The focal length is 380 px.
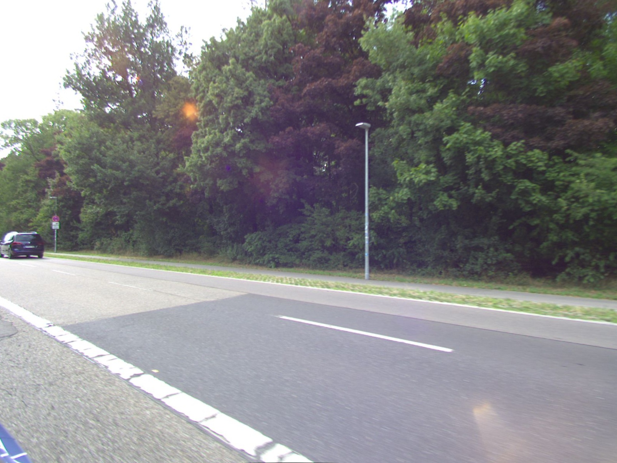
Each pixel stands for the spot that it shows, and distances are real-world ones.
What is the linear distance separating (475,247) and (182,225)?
20089 millimetres

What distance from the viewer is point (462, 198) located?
12.3 meters

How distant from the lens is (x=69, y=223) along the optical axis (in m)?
38.2

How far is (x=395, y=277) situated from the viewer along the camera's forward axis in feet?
46.9

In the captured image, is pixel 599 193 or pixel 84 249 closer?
pixel 599 193

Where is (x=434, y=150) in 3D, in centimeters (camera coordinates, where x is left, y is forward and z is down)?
(-406, 1259, -254)

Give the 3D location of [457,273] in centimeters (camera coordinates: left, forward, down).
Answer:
(-510, 1343, 140)

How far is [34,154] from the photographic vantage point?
5361 centimetres

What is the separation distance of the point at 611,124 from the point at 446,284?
5928 millimetres

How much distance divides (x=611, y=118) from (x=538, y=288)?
4.71 m

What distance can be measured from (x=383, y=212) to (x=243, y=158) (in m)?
6.69

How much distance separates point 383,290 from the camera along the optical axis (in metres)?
9.88

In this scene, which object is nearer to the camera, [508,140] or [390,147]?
[508,140]

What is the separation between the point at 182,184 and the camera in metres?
25.3

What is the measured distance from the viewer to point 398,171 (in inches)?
509

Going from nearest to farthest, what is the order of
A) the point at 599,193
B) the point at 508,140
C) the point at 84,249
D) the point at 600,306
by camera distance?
1. the point at 600,306
2. the point at 599,193
3. the point at 508,140
4. the point at 84,249

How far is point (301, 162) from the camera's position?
19.4 m

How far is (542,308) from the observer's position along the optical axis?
297 inches

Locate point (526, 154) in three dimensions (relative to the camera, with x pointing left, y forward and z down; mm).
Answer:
(-6076, 11011, -2078)

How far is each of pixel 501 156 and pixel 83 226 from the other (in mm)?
37852

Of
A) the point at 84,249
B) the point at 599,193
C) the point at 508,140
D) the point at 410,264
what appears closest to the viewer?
the point at 599,193

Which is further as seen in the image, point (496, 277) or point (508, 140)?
point (496, 277)

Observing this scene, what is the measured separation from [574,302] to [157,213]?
25.2 meters
